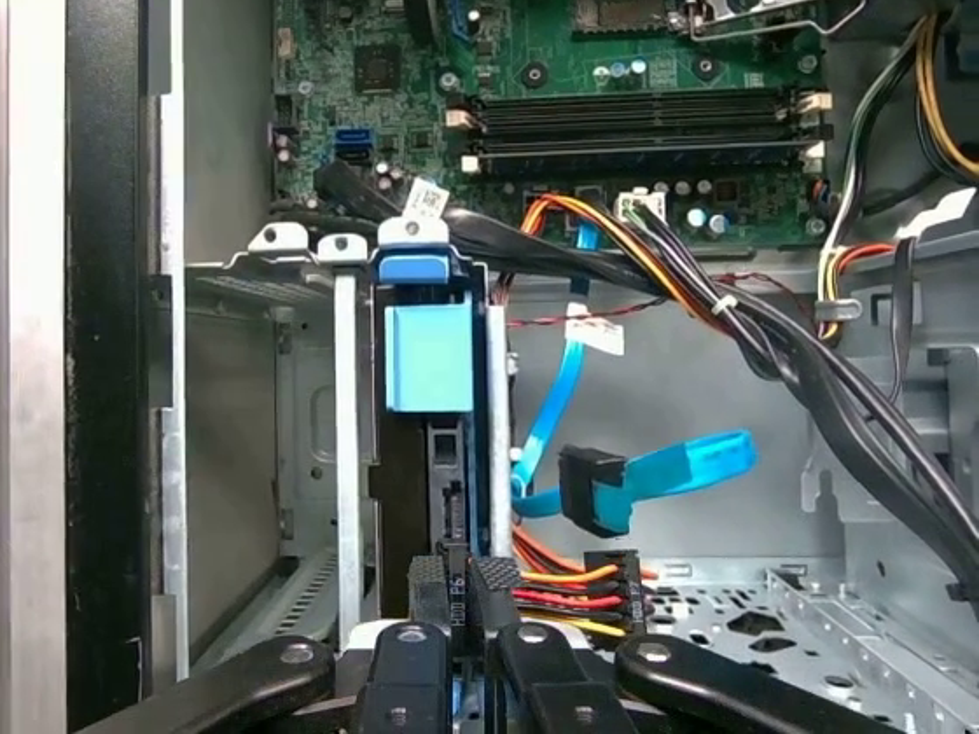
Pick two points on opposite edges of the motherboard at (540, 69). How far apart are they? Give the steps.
True size ≈ 24.4 cm
Endpoints: (276, 67), (823, 73)
Apparent size = √((823 - 276)² + (73 - 67)²) = 547 px
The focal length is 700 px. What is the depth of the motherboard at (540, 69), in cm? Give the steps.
Distance from the camera = focal length × true size / apparent size = 700 × 24.4 / 547 = 31.2 cm
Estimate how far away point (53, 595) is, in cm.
34.2
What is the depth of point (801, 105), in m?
0.286
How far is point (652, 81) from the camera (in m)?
0.306
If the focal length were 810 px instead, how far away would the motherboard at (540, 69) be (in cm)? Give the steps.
Distance from the camera = focal length × true size / apparent size = 810 × 24.4 / 547 = 36.1 cm
